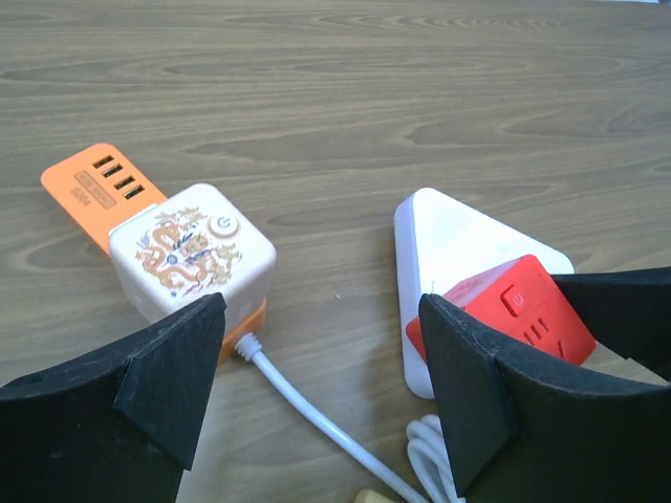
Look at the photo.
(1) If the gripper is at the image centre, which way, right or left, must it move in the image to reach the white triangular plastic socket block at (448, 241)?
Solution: right
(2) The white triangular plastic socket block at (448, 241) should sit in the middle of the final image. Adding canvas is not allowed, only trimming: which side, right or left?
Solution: left
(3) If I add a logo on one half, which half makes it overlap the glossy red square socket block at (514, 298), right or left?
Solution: right
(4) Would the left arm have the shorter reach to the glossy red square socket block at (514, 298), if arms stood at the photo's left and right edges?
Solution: no
